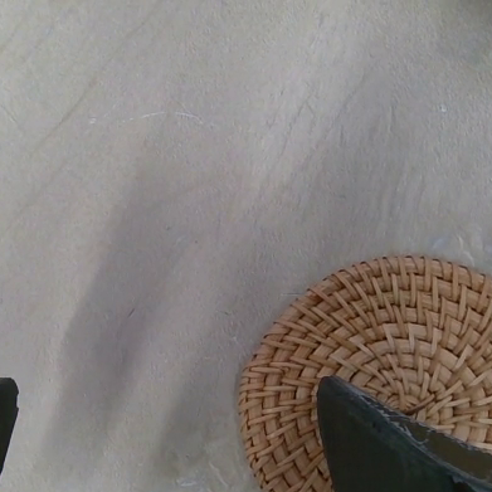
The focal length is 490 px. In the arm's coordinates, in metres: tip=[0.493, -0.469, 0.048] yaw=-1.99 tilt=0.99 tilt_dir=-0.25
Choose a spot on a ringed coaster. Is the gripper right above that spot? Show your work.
Ringed coaster: at (428, 334)
Going straight down, the gripper lands at: (183, 386)
Error right in the image ≈ 0.078 m
Error up in the image ≈ 0.016 m
Image right, in the arm's axes = (cos(yaw), sin(yaw)) = (cos(-1.99), sin(-1.99)) = (-0.407, -0.913)
Image up, in the arm's axes = (-sin(yaw), cos(yaw)) = (0.913, -0.407)
Move = error right × image right + error up × image up = 0.078 × (-0.407, -0.913) + 0.016 × (0.913, -0.407) = (-0.017, -0.078) m
New position = tip + move = (0.493, -0.469) + (-0.017, -0.078) = (0.476, -0.547) m
Distance to move = √((-0.017)² + (-0.078)²) = 0.080 m
Lined up (within 0.02 m)? 0.080 ≥ 0.02, so no
